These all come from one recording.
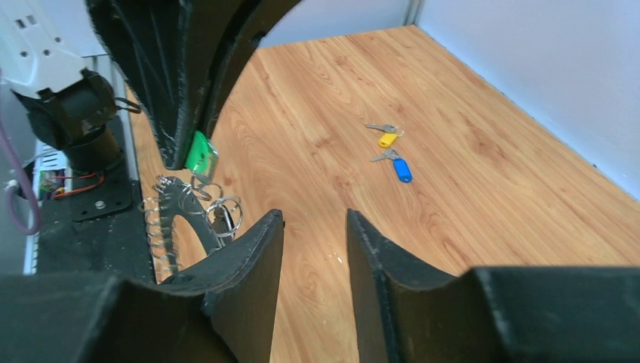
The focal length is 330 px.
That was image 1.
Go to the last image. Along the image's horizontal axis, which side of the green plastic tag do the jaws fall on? right
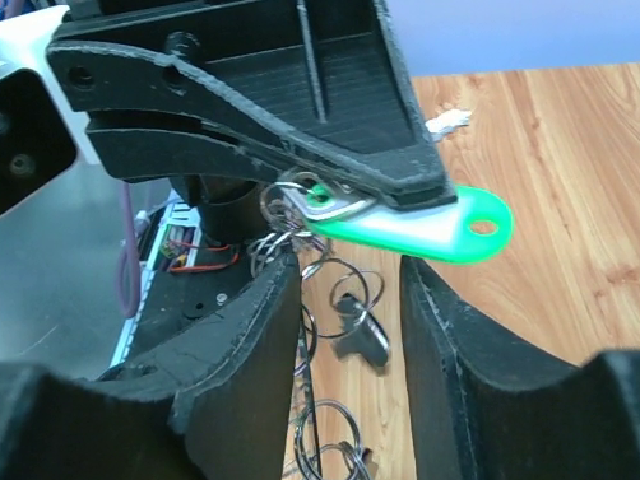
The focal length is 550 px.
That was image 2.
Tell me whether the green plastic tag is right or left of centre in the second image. right
